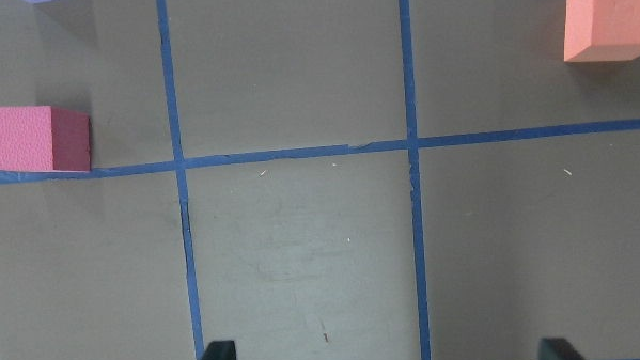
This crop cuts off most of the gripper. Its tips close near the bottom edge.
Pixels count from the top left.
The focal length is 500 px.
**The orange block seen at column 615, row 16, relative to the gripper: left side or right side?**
That's right.

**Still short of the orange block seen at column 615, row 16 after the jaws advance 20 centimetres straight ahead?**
yes

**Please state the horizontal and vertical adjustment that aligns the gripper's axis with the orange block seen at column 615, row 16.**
Go 20.0 centimetres to the right and 15.7 centimetres up.

